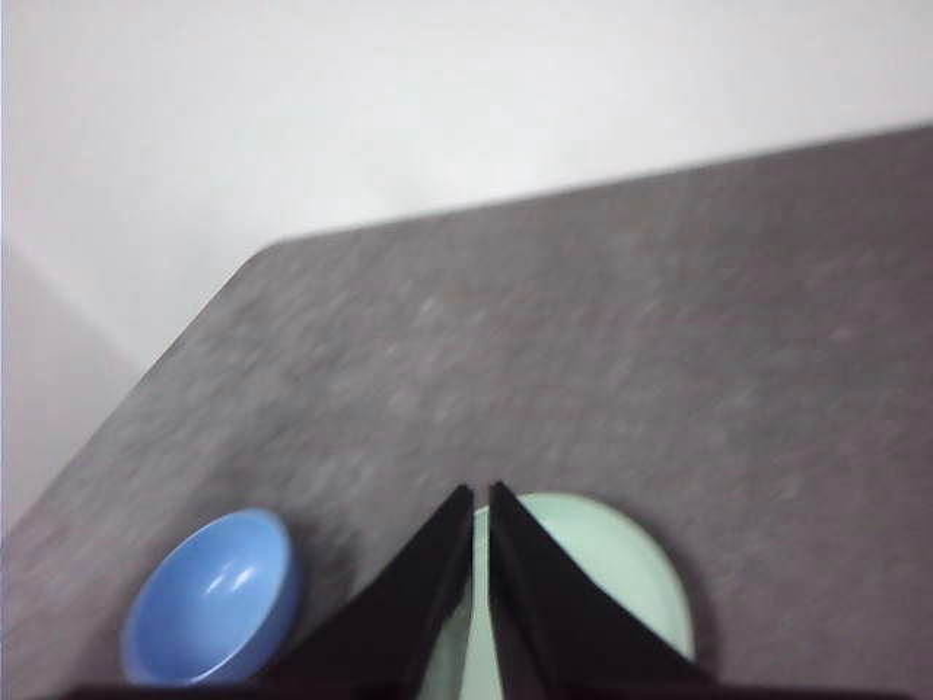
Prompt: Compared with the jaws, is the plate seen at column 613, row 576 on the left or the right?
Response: right

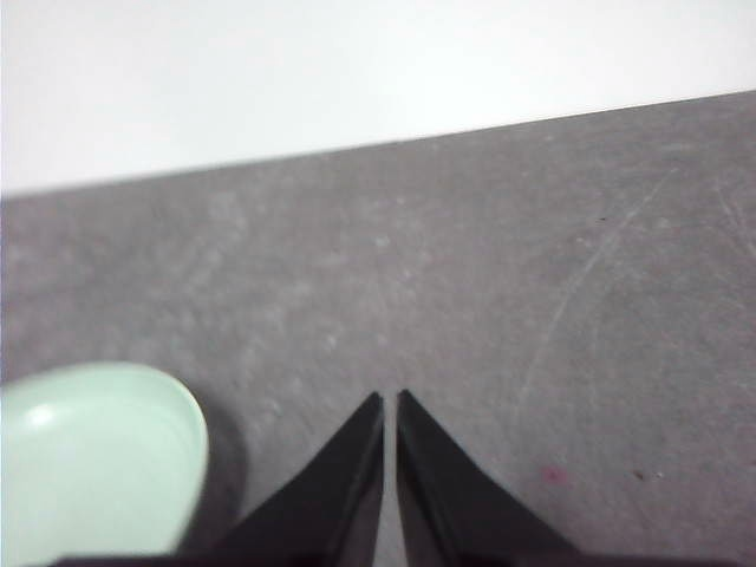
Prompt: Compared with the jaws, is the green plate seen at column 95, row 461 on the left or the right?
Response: left

